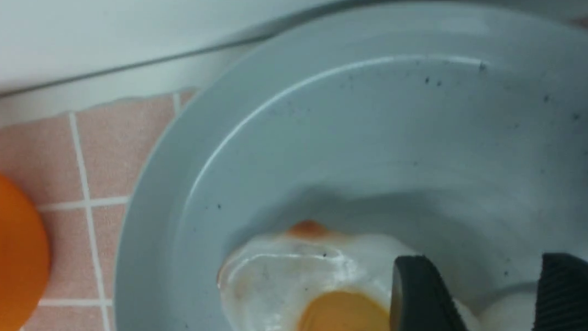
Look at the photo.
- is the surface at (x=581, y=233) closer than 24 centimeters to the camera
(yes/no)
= Yes.
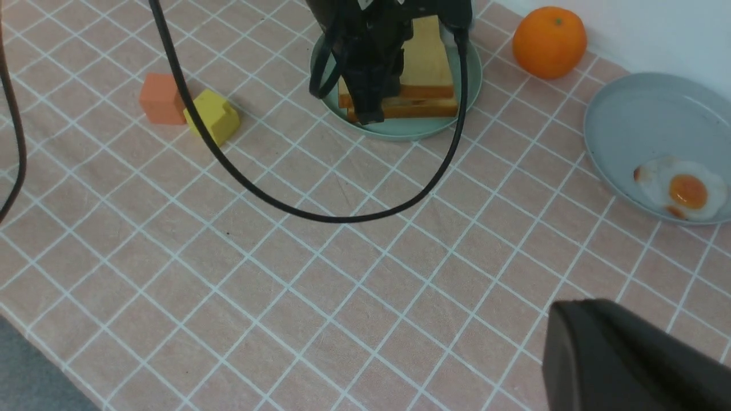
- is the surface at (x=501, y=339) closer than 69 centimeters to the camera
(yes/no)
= Yes.
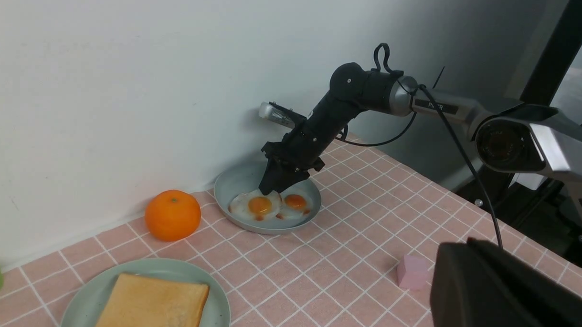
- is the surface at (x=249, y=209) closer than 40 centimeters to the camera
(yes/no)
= No.
